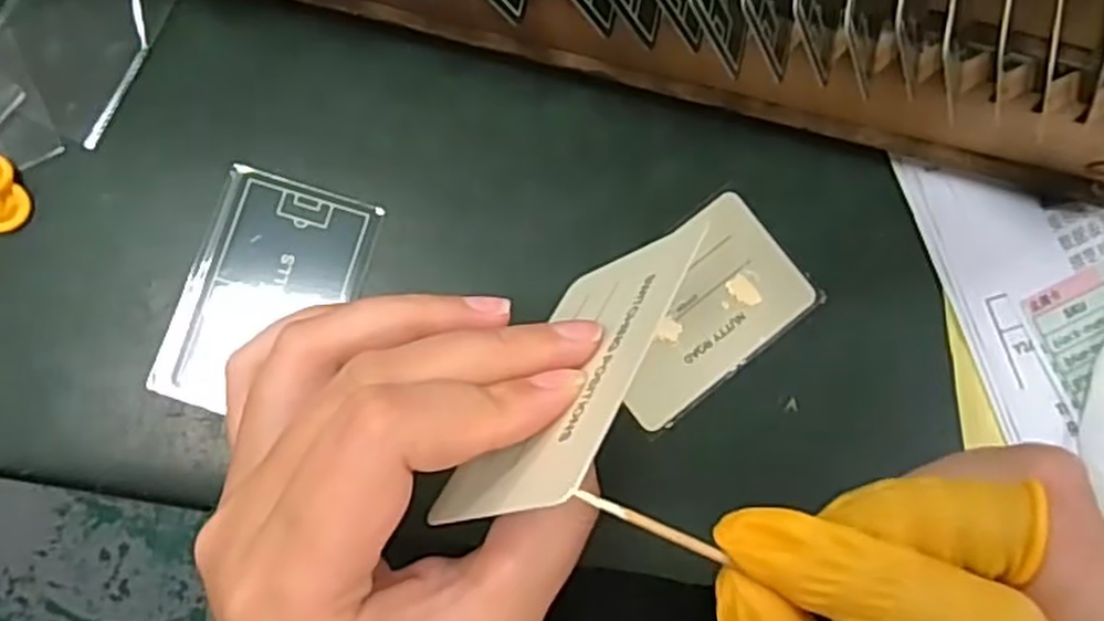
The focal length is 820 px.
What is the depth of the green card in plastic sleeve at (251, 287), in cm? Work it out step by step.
Edges: (308, 184), (217, 415)
True size ≈ 9.2 cm
Apparent size = √((308 - 217)² + (415 - 184)²) = 248 px
Distance from the camera = focal length × true size / apparent size = 820 × 9.2 / 248 = 30.4 cm
